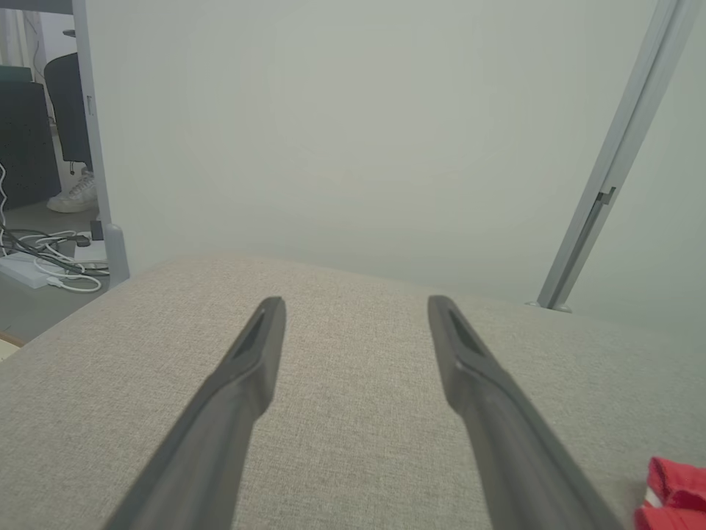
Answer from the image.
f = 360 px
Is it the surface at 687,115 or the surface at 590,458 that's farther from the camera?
The surface at 687,115.
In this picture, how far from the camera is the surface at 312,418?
25.7 cm.
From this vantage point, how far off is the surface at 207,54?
63.7 cm.
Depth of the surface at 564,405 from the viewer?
29.2 cm.
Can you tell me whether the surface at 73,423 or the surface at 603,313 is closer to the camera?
The surface at 73,423.
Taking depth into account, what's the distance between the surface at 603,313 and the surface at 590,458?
66.0 cm.
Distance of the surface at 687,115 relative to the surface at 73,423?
92.5 cm.
